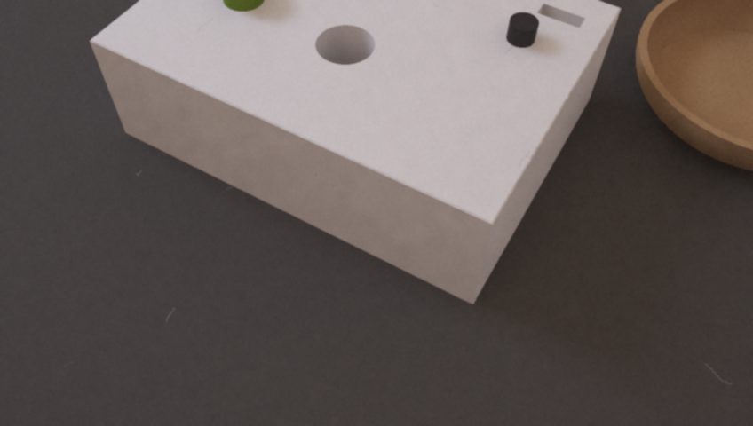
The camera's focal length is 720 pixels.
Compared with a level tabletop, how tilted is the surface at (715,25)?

49 degrees

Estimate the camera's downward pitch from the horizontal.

54 degrees

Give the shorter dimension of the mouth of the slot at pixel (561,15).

7 millimetres

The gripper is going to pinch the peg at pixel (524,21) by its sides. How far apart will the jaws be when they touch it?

11 millimetres

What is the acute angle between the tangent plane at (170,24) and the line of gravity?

90 degrees

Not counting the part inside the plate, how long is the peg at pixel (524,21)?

8 millimetres

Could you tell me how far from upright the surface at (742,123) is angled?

90 degrees

